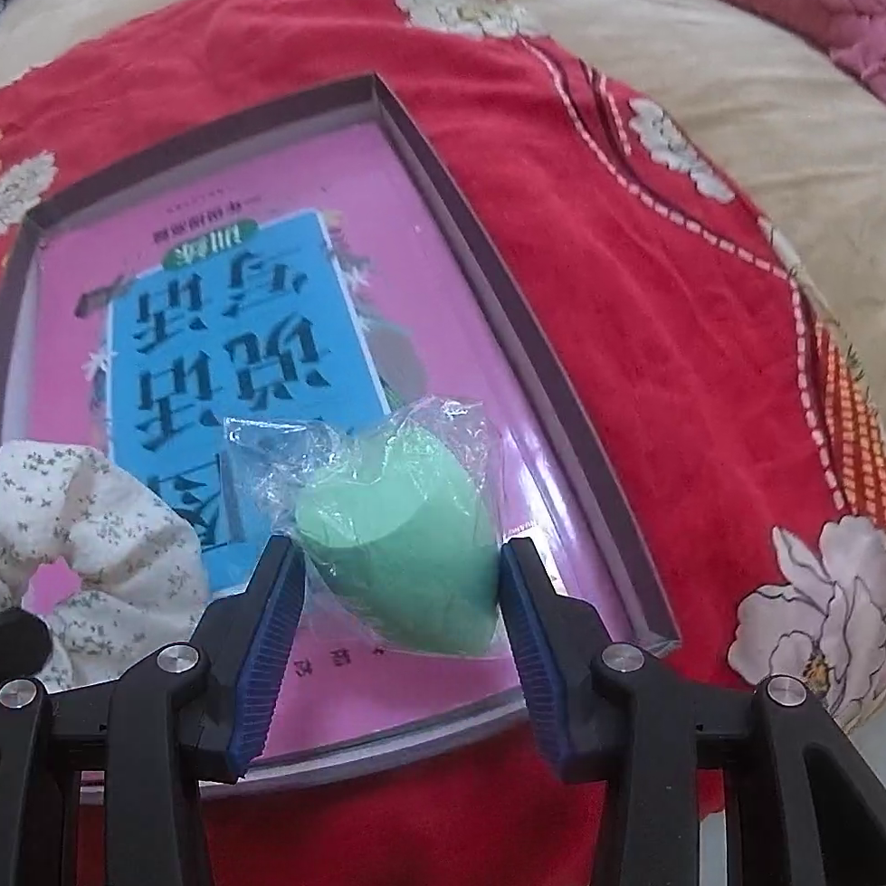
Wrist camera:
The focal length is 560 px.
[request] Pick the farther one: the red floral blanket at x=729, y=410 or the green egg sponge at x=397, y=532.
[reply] It's the red floral blanket.
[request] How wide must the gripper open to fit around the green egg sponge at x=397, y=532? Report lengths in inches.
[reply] Maybe 1.5in.
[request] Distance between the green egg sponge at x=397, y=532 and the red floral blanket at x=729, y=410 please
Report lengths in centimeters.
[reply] Roughly 14.3cm.
